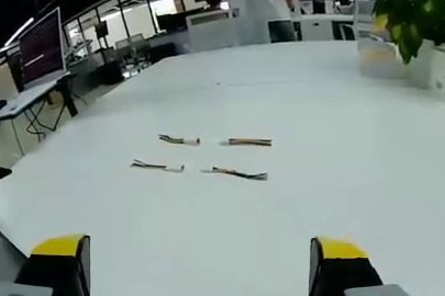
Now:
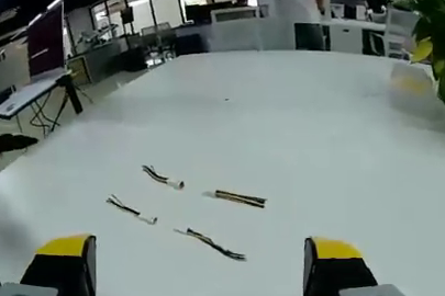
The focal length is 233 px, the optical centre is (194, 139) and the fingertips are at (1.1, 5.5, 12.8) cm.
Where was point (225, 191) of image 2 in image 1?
[237, 138]
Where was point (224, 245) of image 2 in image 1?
[247, 171]
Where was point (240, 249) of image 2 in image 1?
[260, 171]
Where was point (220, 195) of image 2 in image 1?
[232, 142]
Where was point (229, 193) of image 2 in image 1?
[240, 139]
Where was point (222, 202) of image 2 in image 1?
[235, 147]
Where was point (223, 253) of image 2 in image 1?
[247, 178]
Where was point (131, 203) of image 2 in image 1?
[155, 161]
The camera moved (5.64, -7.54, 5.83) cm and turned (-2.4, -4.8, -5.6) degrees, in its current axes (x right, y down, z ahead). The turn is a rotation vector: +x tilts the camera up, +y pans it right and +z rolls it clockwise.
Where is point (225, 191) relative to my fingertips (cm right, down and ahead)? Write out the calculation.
In image 1: (237, 138)
Lens distortion: small
With the camera's turn undone = (237, 138) rotated by (2.4, 4.8, 5.6) degrees = (258, 133)
Disparity in y = 133 - 191 = -58 px
Pixels from centre = 133 - 139 = -6 px
Depth = (focal length × move down - pixels from centre × move ahead) / disparity = (233 × (-7.54) - (-6) × 5.83) / (-58) = (-1756.82 - (-34.98)) / (-58) = -1721.84 / (-58) = 29.7 cm
Right of the camera ≈ 4.0 cm
Down from the camera ≈ 6.8 cm
Offset = (right, down, depth) - fingertips = (4.0, 6.8, 29.7) - (1.1, 5.5, 12.8) = (2.9, 1.3, 16.9) cm
Between the fingers? no
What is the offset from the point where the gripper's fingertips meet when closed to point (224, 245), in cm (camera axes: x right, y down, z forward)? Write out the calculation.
In image 1: (247, 171)
Lens distortion: too large to triangulate
Depth ≈ 23.1 cm
Right of the camera ≈ 3.2 cm
Down from the camera ≈ 11.4 cm
Offset = (right, down, depth) - fingertips = (3.2, 11.4, 23.1) - (1.1, 5.5, 12.8) = (2.1, 5.9, 10.3) cm
Between the fingers? no
